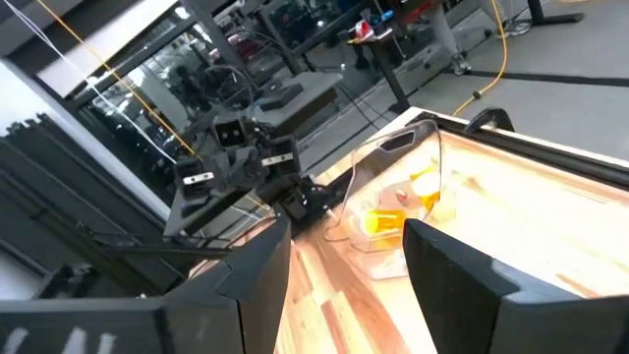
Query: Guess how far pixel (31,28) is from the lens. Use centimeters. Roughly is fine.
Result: Around 269 centimeters.
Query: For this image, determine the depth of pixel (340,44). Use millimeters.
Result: Maybe 3497 millimeters.
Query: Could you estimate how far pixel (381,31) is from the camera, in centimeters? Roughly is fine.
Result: That's 224 centimeters.
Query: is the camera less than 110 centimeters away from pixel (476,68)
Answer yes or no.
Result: no
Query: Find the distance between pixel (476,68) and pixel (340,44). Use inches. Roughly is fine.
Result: Straight line: 57 inches.
